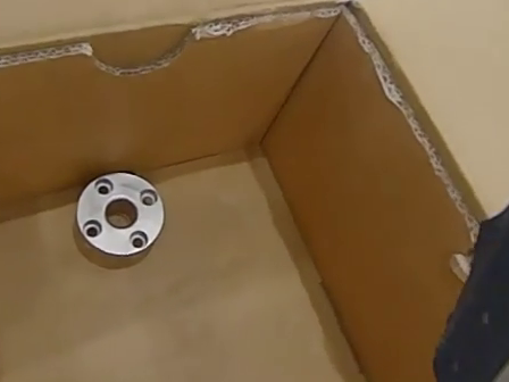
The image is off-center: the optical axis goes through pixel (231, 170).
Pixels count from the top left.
Operator: Tell me the x, y and z of the round metal flange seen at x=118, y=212 as seen from the camera, in mm, with x right, y down, z forward.
Robot: -62, 21, 372
